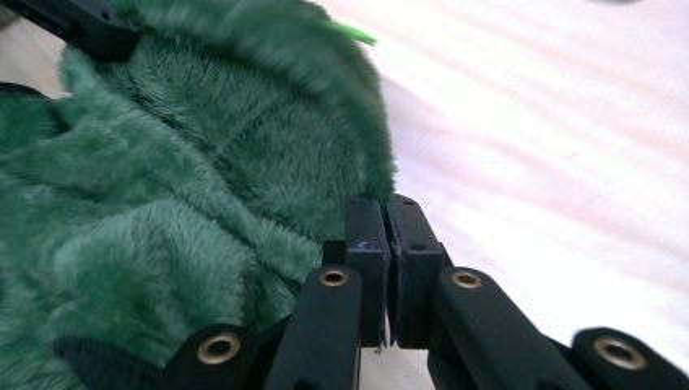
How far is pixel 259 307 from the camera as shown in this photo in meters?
0.112

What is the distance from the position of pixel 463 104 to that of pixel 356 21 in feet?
0.283

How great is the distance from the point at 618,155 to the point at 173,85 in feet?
0.617

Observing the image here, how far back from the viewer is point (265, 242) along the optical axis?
116mm

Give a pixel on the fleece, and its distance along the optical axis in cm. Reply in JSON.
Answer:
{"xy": [163, 202], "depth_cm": 12.1}

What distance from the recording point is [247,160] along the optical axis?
4.94 inches

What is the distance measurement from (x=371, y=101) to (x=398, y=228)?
0.041m

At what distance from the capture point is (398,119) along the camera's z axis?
0.176m

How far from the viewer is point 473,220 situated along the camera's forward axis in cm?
15.0

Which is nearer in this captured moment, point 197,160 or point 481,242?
point 197,160

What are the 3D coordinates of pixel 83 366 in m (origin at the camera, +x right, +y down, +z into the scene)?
(-0.069, 0.046, 0.093)

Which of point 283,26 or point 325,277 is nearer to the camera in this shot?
point 325,277

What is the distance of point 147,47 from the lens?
0.134m

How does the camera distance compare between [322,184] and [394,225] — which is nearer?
[394,225]

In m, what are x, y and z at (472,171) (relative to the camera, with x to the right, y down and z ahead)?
(0.058, -0.011, 0.160)

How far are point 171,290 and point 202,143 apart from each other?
0.053 m

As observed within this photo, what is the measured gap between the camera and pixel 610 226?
0.142 meters

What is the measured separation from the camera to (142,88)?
0.134 metres
